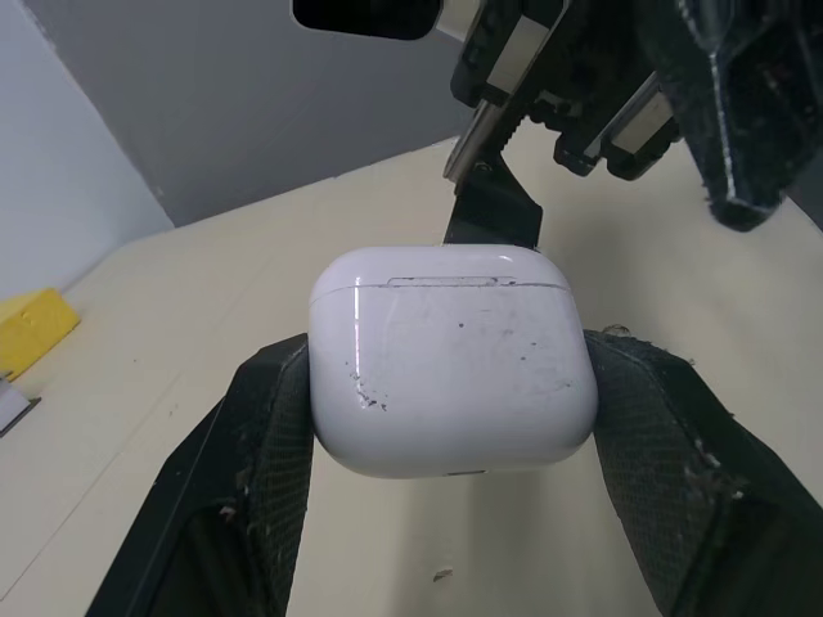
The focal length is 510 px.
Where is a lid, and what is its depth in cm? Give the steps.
Location: (444, 264)
Edges: (320, 275), (553, 263)
Size in pixels = √((553 − 320)² + (275 − 263)²) = 233 px
True size ≈ 4.5 cm
Distance from the camera = focal length × true size / size in pixels = 510 × 4.5 / 233 = 9.8 cm
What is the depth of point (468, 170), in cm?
15.4
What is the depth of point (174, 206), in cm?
92.7
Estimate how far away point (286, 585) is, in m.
0.070
